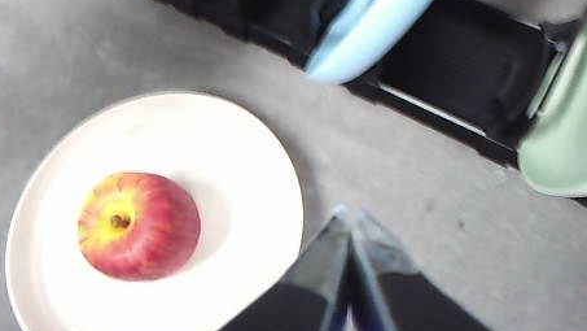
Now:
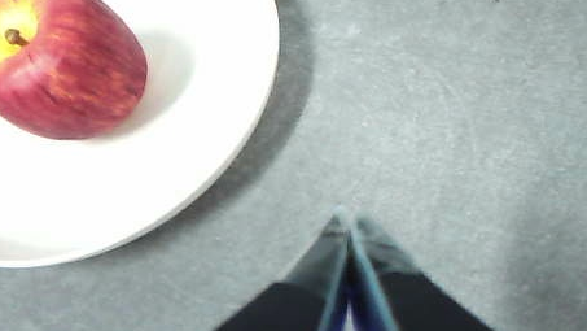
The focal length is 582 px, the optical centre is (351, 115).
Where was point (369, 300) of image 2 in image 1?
on the gripper
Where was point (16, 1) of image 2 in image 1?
[120, 192]
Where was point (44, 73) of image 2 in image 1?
[137, 258]
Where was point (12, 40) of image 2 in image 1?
[116, 225]
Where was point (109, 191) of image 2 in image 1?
[161, 322]
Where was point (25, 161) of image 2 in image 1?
[99, 281]
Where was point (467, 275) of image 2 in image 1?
out of view
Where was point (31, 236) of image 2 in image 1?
out of view
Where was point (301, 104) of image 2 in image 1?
hidden
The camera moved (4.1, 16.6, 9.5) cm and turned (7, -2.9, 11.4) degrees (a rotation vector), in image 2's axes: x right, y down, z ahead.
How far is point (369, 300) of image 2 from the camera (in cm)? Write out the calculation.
Match in image 1: it moves with the camera, so can't triangulate
Depth ≈ 9.8 cm
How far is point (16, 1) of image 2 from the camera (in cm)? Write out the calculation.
Match in image 1: (120, 192)
Lens distortion: small
With the camera's turn undone = (120, 192) rotated by (-7, 2.9, -11.4) degrees = (174, 306)
Shift in y = 306 − 1 = 305 px
Pixels from centre = 306 − 115 = 191 px
Depth = (focal length × move down − pixels from centre × move ahead) / shift = (582 × 16.6 − 191 × 9.5) / 305 = (9661.2 − 1814.5) / 305 = 7846.7 / 305 = 25.7 cm
